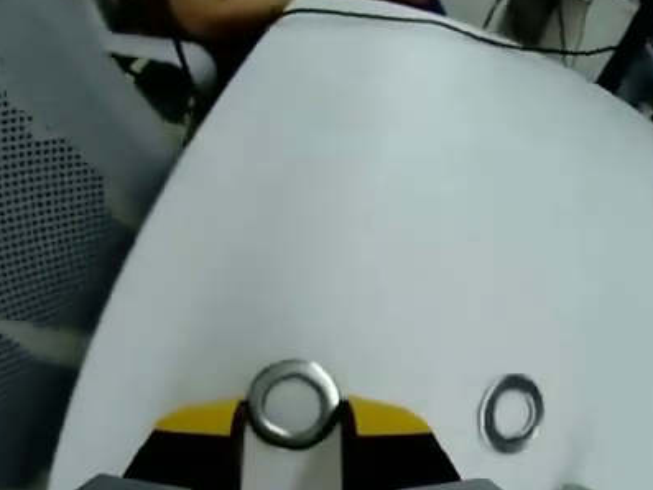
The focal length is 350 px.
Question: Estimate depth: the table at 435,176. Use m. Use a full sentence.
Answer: Seen from the camera, the table at 435,176 lies at a depth of 0.18 meters.

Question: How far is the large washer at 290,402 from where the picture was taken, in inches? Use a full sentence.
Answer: The large washer at 290,402 is at a depth of 5 inches.

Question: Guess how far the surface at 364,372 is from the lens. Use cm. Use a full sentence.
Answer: The estimated depth of the surface at 364,372 from the camera is 13 centimeters.

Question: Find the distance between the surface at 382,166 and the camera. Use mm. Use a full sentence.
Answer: Seen from the camera, the surface at 382,166 lies at a depth of 179 millimeters.

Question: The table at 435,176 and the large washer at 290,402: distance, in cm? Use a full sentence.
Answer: The segment joining the table at 435,176 and the large washer at 290,402 has a length of 13 centimeters.

